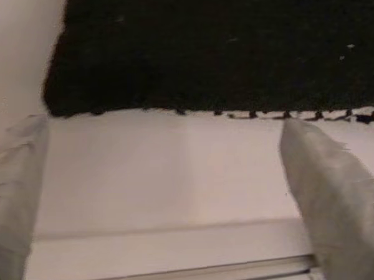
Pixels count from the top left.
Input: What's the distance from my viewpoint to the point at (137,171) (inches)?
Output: 8.7in
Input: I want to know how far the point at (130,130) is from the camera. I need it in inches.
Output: 9.0in
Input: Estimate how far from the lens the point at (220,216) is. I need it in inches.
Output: 9.0in
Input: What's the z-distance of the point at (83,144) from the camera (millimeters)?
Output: 212mm
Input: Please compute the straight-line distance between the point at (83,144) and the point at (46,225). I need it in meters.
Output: 0.049m
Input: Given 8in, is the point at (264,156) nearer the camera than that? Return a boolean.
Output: False
